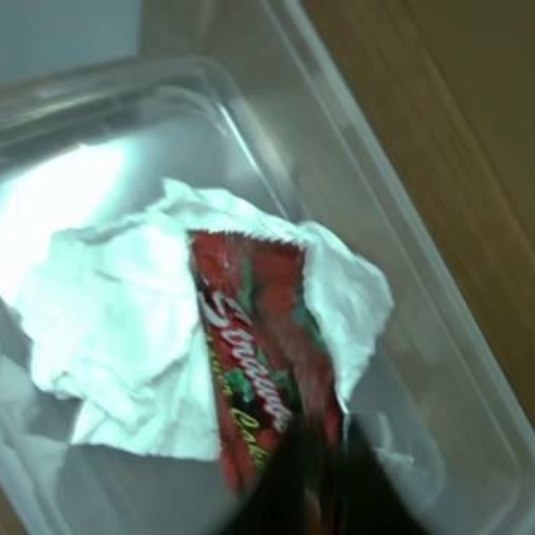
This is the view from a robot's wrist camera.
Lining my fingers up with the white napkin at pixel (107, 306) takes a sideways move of 10.9 cm to the left.
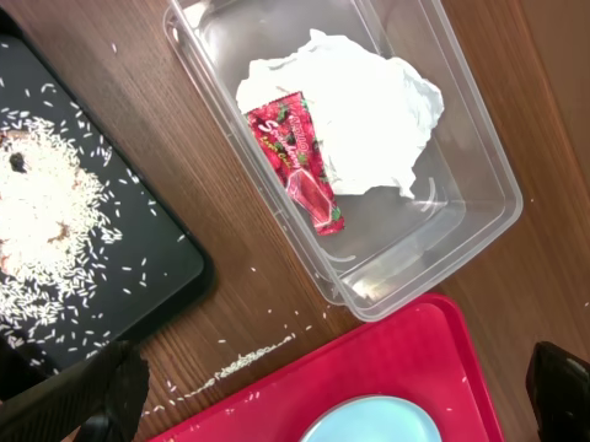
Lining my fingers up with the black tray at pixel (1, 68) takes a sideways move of 27.0 cm to the left.
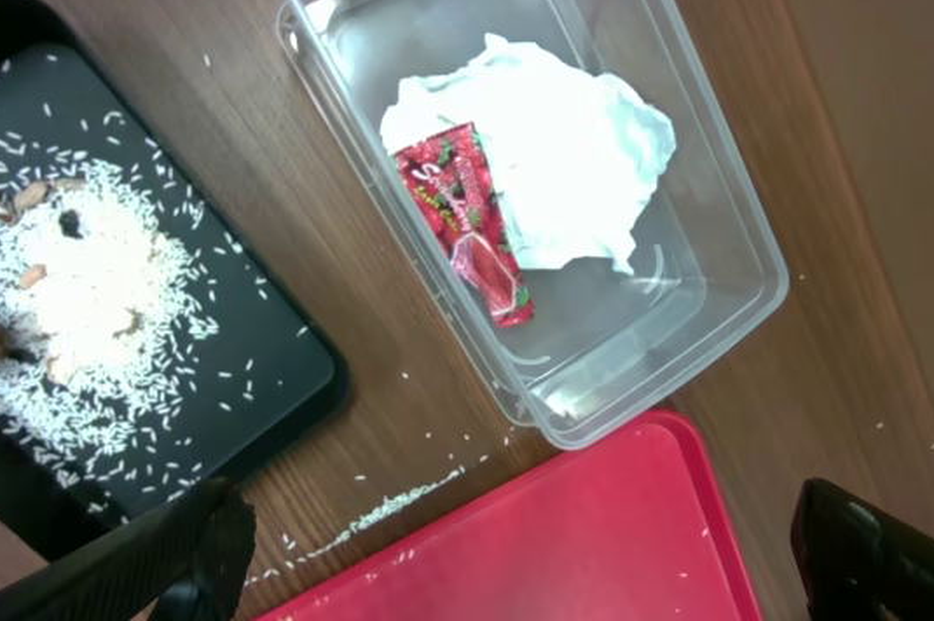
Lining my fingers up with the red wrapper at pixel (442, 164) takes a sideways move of 5.0 cm to the left.
